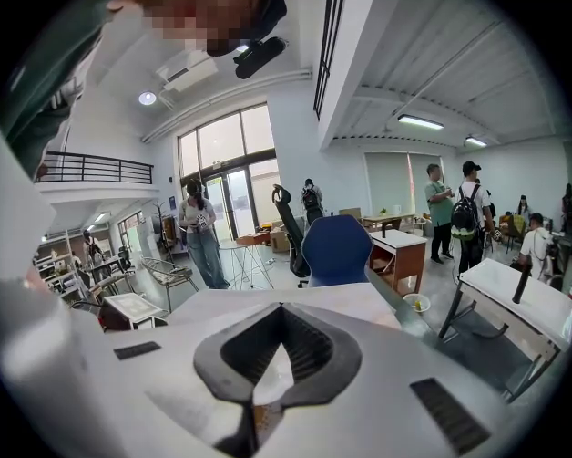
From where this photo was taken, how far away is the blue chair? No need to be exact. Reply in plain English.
Around 0.8 m.

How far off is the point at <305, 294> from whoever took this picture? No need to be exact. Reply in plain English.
It's roughly 0.4 m from the lens.

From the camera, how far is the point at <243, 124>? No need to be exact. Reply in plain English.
Roughly 3.6 m.

